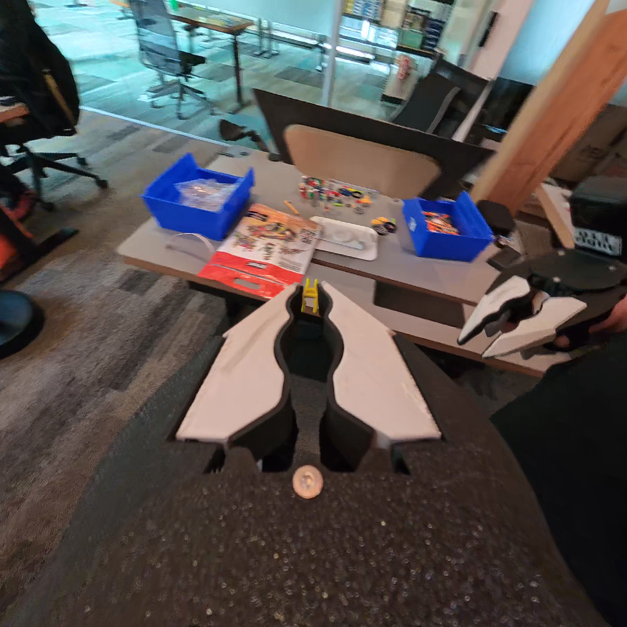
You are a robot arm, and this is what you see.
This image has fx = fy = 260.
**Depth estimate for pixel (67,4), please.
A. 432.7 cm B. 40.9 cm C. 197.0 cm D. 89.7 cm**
A.

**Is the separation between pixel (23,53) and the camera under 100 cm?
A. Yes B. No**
B.

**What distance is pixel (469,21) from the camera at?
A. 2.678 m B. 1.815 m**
B.

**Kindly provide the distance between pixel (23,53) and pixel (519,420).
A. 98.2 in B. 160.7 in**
A.

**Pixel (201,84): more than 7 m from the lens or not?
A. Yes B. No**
B.

